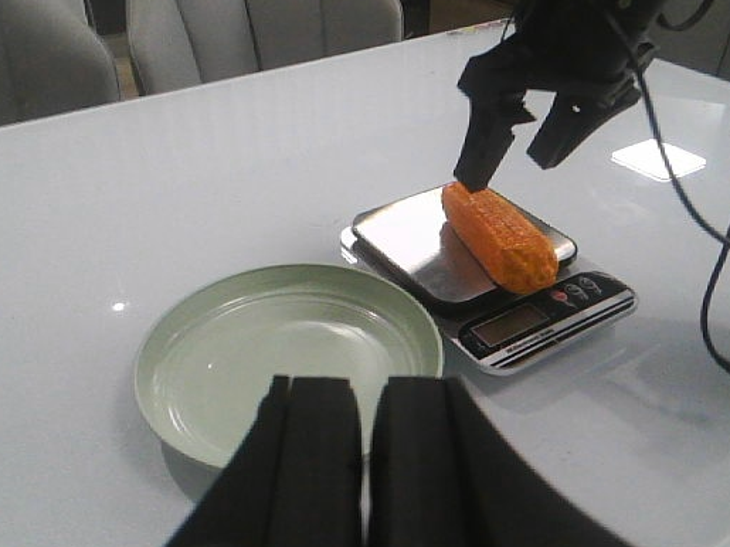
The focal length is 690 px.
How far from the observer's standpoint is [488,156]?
1.396ft

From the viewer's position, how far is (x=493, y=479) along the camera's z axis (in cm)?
8.2

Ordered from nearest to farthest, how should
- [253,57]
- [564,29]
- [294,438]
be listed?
[294,438] → [564,29] → [253,57]

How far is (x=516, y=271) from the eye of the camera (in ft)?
1.52

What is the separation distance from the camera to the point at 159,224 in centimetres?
64.0

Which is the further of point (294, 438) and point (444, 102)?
point (444, 102)

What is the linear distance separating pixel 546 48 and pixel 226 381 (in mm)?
284

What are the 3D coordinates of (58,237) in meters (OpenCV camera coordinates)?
(-0.273, -0.032, 0.624)

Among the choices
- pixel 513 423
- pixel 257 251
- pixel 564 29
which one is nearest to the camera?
pixel 564 29

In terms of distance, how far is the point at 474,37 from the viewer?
1078 millimetres

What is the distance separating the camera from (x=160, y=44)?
1097mm

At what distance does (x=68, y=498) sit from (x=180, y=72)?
0.88 metres

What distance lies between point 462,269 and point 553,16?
198mm

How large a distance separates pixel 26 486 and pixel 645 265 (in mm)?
481

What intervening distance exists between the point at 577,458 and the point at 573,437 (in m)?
0.02

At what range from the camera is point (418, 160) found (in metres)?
0.74

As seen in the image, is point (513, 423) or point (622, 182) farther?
point (622, 182)

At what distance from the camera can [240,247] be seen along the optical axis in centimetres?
60.7

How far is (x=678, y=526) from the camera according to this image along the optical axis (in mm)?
382

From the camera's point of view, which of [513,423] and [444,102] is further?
[444,102]

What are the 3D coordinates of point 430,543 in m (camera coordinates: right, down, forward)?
(0.007, 0.030, 0.079)

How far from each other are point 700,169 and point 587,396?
375 millimetres

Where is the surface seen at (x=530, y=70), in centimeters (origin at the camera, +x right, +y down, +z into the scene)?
(9.2, -11.3, 38.4)
